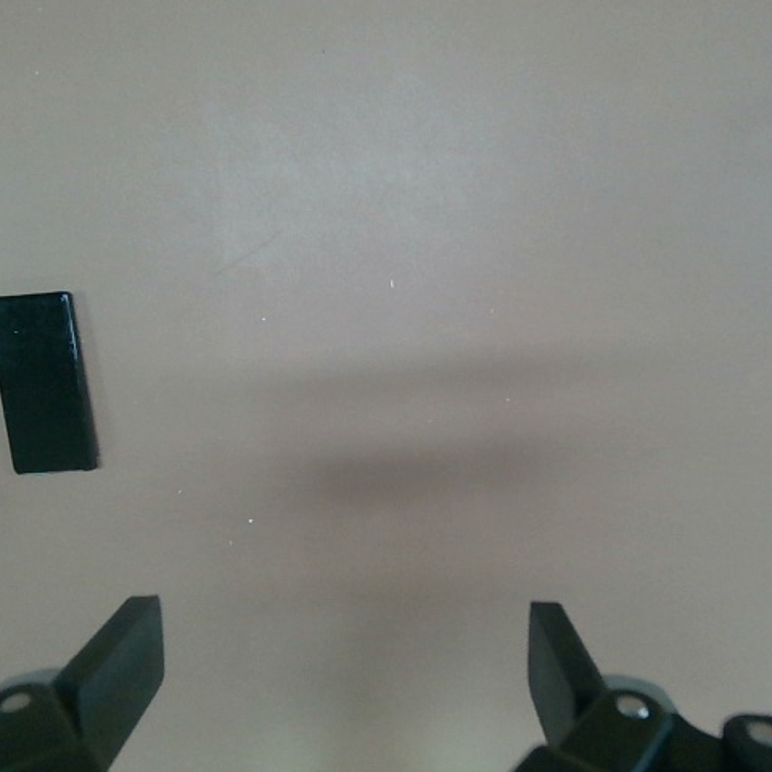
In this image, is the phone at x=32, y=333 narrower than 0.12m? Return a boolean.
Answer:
True
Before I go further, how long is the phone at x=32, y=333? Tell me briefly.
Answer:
Roughly 0.156m at its longest.
